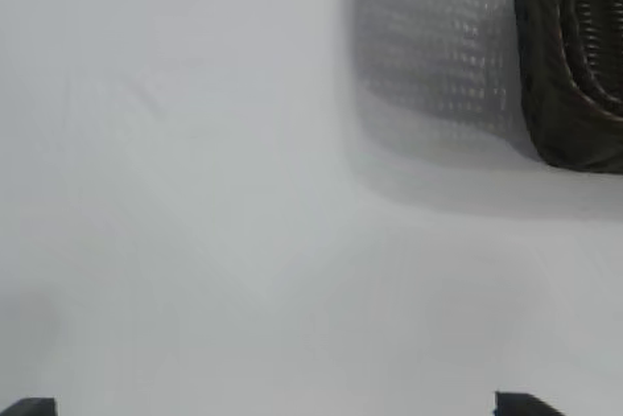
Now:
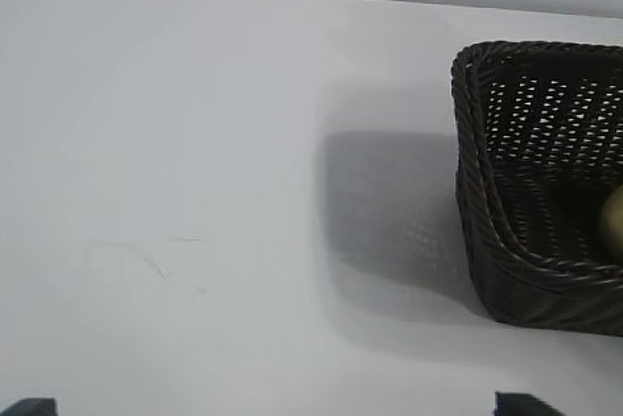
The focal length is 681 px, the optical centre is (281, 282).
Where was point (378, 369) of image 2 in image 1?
[406, 223]
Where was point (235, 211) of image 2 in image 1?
[243, 24]
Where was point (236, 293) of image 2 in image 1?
[245, 131]
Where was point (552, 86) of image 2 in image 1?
out of view
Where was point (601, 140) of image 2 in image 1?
out of view
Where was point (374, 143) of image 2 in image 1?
out of view
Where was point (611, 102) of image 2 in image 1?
out of view
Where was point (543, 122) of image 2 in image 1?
out of view
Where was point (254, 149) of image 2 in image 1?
out of view
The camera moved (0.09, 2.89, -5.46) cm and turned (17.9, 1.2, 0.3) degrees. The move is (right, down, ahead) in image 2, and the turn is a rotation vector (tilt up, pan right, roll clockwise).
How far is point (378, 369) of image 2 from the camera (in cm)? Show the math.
In image 1: (406, 223)
Lens distortion: small
With the camera's turn undone = (406, 223) rotated by (-17.9, -1.2, -0.3) degrees = (394, 438)
Parallax in y = 438 - 369 = 69 px
Pixels from centre = 438 - 282 = 156 px
Depth = (focal length * move down - pixels from centre * move ahead) / parallax = (681 * 2.89 - 156 * (-5.46)) / 69 = (1968.09 - (-851.76)) / 69 = 2819.85 / 69 = 40.9 cm
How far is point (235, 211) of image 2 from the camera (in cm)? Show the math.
In image 1: (243, 24)
Lens distortion: small
With the camera's turn undone = (243, 24) rotated by (-17.9, -1.2, -0.3) degrees = (231, 248)
Parallax in y = 248 - 211 = 37 px
Pixels from centre = 248 - 282 = -34 px
Depth = (focal length * move down - pixels from centre * move ahead) / parallax = (681 * 2.89 - (-34) * (-5.46)) / 37 = (1968.09 - 185.64) / 37 = 1782.45 / 37 = 48.2 cm
